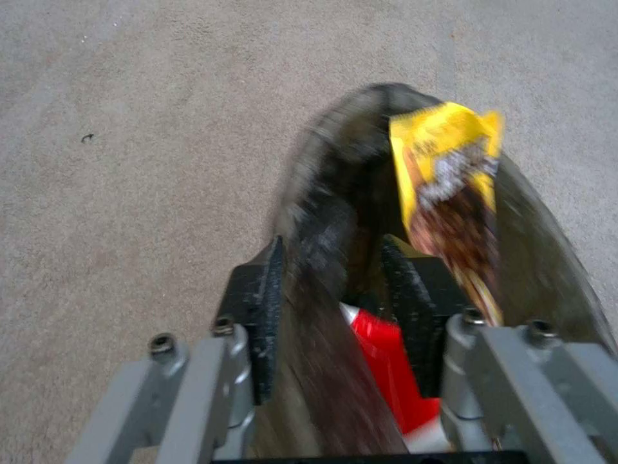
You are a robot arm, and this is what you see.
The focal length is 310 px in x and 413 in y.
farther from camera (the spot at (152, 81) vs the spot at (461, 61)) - The spot at (461, 61).
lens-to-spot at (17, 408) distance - 36.5 cm.
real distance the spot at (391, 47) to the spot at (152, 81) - 54.6 cm.
